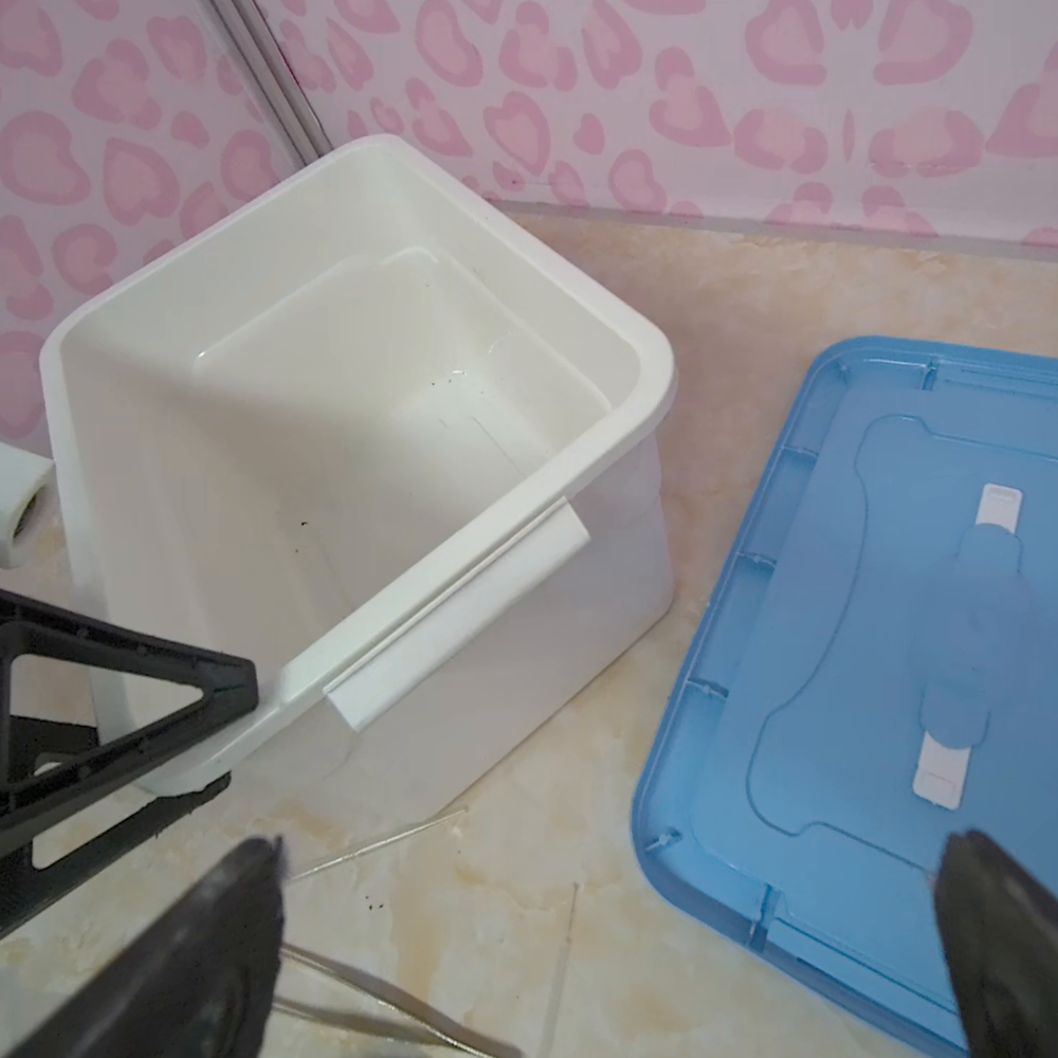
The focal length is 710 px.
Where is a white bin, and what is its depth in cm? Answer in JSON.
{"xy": [367, 491], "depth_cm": 49.2}
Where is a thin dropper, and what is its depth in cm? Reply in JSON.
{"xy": [356, 853], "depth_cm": 36.6}
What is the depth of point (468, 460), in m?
0.486
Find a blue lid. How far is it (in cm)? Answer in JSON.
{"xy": [1026, 602], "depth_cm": 34.8}
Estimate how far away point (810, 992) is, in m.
0.287
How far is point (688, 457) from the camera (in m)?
0.460
